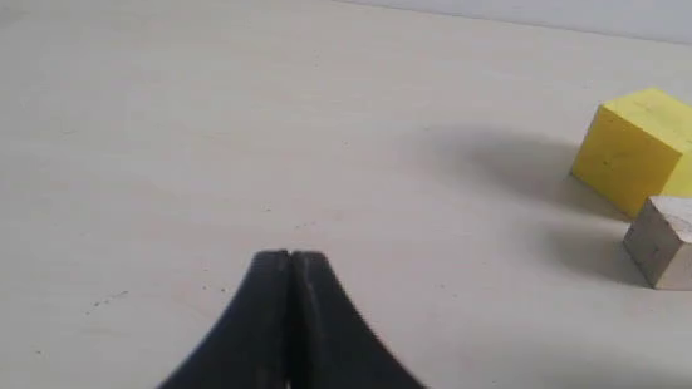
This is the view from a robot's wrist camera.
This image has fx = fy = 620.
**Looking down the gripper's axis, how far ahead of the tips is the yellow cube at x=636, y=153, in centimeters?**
26.8cm

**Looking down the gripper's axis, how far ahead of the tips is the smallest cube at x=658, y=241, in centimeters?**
21.4cm

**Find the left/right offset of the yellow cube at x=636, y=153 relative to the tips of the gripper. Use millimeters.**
220mm right

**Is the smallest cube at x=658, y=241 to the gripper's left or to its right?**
right

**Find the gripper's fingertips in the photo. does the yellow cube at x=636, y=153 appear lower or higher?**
higher

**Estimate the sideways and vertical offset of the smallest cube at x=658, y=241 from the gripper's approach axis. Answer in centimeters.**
21.1cm right, then 11.3cm down

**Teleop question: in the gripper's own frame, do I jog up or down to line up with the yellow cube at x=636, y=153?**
down

